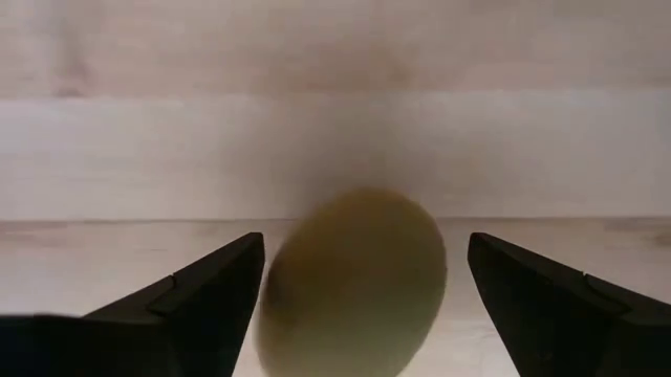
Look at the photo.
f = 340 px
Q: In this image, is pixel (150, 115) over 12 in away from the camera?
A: no
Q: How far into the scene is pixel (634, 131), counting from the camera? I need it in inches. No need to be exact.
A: Estimated at 5 in.
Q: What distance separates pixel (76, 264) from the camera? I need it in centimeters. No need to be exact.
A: Depth: 14 cm.
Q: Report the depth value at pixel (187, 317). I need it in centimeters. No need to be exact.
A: Depth: 6 cm.
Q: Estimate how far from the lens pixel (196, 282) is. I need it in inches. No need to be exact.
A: Roughly 3 in.
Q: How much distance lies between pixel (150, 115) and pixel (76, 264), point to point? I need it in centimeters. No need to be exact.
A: Straight line: 8 cm.
